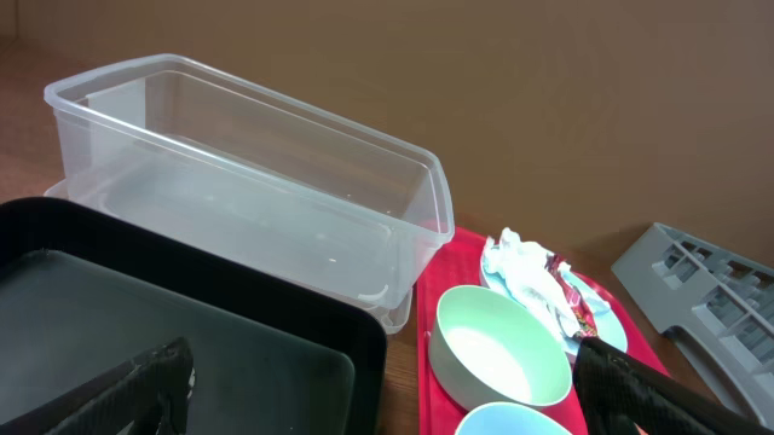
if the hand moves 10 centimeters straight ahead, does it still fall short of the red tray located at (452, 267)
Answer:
yep
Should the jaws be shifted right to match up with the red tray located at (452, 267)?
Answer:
yep
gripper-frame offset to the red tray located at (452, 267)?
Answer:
7.8 centimeters right, 18.6 centimeters down, 32.3 centimeters forward
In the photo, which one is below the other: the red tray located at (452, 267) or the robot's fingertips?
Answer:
the robot's fingertips
